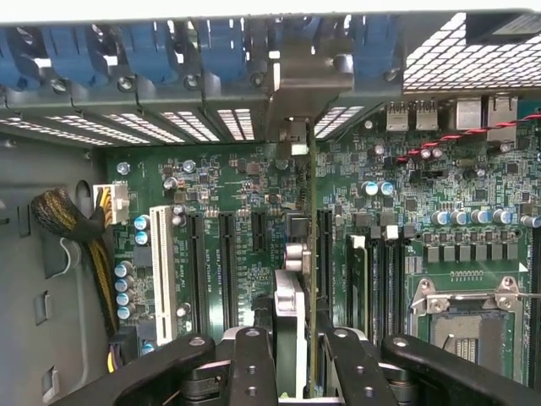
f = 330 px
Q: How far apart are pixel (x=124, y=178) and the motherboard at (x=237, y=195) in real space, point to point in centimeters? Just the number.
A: 7.2
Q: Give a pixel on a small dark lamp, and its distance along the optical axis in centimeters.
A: not in view
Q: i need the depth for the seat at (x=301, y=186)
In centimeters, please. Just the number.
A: seat not found
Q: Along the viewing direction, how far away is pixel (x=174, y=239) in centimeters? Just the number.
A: 21.3
